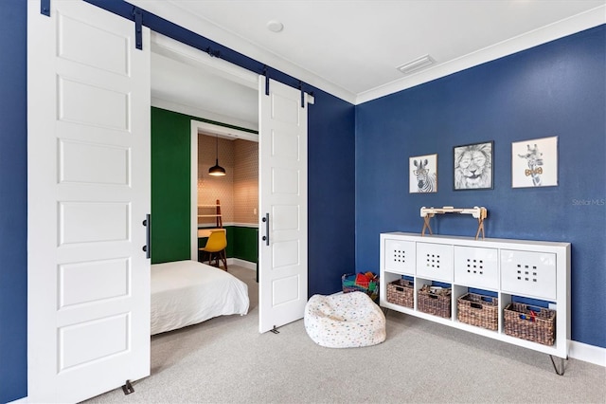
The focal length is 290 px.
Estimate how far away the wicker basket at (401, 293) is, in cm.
312.3
